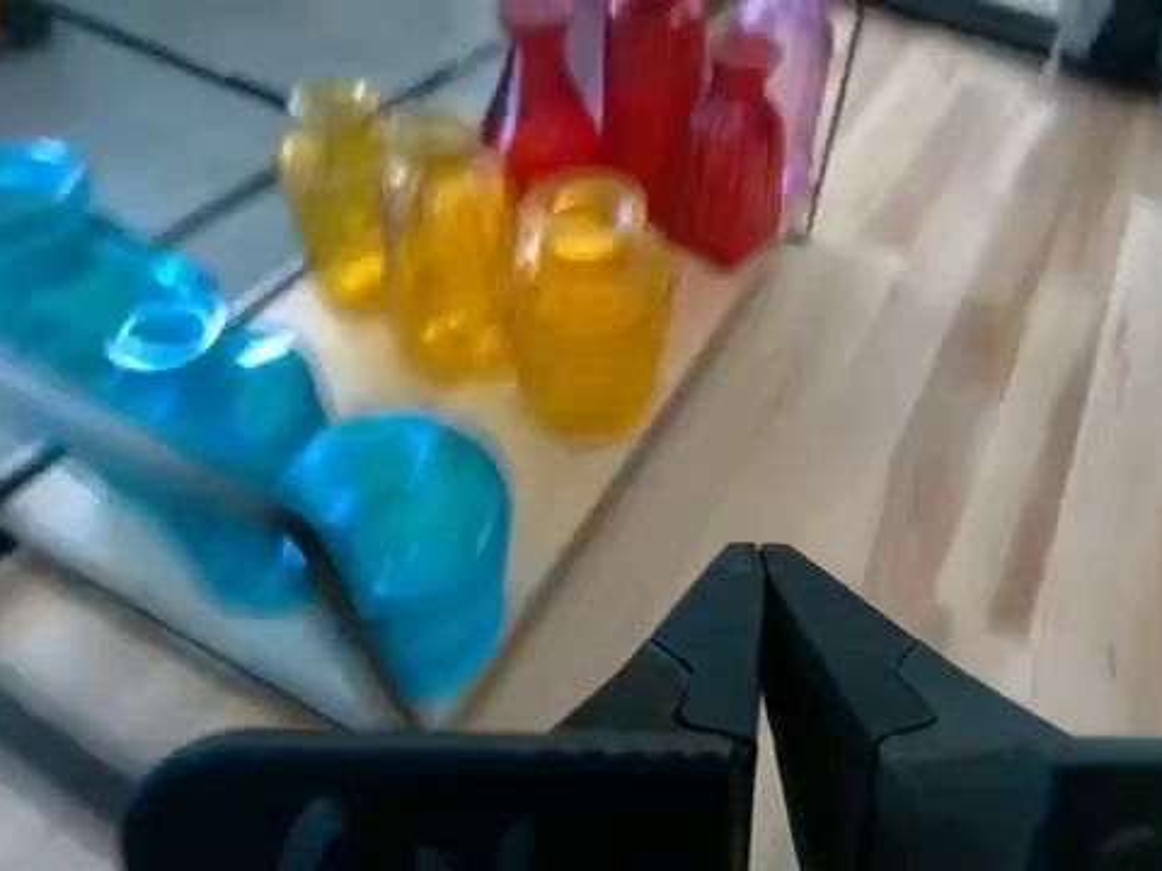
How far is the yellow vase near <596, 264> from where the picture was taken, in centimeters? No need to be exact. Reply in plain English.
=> The range from the camera to the yellow vase near <596, 264> is 28 cm.
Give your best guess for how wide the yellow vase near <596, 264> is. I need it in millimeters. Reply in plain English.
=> The span of the yellow vase near <596, 264> from edge to edge is 57 mm.
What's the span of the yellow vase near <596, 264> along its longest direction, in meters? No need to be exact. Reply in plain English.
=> Lengthwise, the yellow vase near <596, 264> comes in at around 0.11 m.
